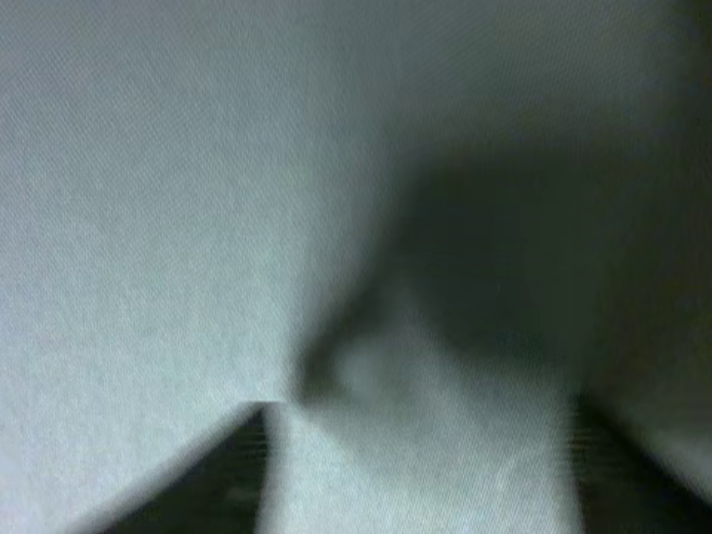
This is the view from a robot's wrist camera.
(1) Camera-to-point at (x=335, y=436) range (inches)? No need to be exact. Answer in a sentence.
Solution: The point at (x=335, y=436) appears at a camera distance of 4 in.
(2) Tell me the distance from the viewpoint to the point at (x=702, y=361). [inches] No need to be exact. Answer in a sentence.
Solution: The point at (x=702, y=361) has a depth from the camera of 3 in.
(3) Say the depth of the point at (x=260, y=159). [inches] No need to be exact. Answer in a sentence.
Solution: In this image, the depth of the point at (x=260, y=159) is roughly 4 in.
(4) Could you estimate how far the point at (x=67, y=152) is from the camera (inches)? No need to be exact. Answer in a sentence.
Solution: In this image, the depth of the point at (x=67, y=152) is roughly 4 in.
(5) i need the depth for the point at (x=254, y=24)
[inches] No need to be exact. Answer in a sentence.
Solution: Relative to the camera, the point at (x=254, y=24) sits at a depth of 4 in.
